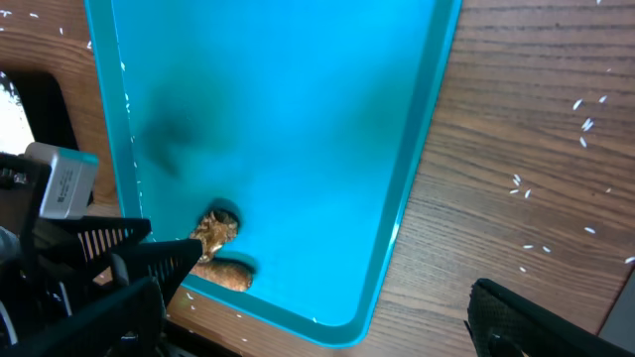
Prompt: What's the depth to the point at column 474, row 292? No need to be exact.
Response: 9 centimeters

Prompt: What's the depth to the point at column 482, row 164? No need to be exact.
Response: 23 centimeters

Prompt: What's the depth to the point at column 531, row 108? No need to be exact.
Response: 20 centimeters

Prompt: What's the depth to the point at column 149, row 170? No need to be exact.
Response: 35 centimeters

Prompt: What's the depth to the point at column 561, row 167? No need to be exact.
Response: 21 centimeters

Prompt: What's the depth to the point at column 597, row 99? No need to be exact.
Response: 19 centimeters

